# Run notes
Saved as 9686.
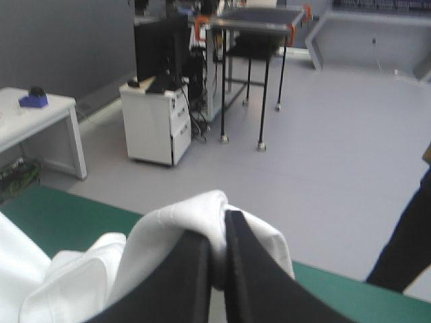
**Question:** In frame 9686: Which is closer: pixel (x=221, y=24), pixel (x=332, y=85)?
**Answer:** pixel (x=221, y=24)

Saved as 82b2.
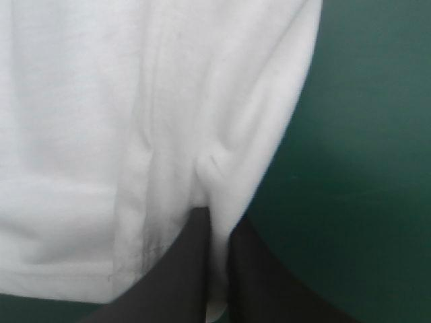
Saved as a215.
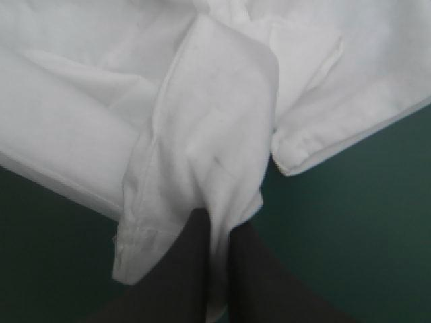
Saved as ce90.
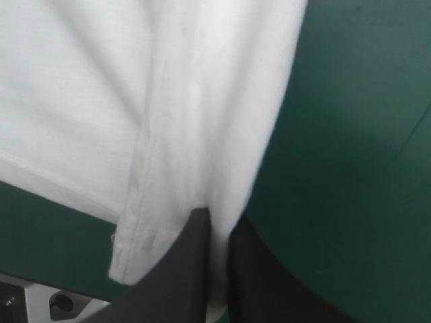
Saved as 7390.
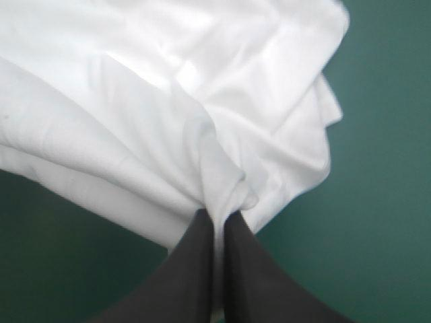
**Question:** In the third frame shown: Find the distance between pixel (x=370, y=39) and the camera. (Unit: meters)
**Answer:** 0.21 metres

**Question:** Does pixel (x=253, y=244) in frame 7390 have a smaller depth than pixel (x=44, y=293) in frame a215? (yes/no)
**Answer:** yes

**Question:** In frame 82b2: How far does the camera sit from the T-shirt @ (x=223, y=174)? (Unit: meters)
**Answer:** 0.11 metres

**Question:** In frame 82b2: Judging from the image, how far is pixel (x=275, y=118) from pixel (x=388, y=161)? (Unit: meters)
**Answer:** 0.04 metres

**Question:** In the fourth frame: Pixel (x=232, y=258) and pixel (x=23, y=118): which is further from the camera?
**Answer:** pixel (x=23, y=118)

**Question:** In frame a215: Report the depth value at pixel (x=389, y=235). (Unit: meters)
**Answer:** 0.21 metres

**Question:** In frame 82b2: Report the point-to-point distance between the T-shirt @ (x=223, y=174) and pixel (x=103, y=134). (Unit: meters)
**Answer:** 0.05 metres

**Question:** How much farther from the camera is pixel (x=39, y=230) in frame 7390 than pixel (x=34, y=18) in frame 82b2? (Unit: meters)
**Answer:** 0.16 metres

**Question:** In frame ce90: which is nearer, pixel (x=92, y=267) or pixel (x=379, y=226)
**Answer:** pixel (x=379, y=226)

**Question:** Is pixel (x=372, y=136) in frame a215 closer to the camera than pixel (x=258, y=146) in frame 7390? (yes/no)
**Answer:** yes

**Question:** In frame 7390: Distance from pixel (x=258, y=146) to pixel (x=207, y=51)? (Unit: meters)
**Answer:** 0.08 metres

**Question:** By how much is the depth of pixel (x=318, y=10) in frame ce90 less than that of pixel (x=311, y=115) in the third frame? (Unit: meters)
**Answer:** 0.07 metres

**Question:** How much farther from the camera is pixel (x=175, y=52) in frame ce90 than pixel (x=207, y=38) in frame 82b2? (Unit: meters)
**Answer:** 0.04 metres

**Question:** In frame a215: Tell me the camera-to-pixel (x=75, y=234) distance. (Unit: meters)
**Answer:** 0.23 metres

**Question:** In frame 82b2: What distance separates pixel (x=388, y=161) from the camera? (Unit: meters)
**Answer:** 0.11 metres

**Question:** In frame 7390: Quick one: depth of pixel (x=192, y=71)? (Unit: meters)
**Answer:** 0.26 metres

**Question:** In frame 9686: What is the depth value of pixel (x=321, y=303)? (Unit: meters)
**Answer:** 0.07 metres

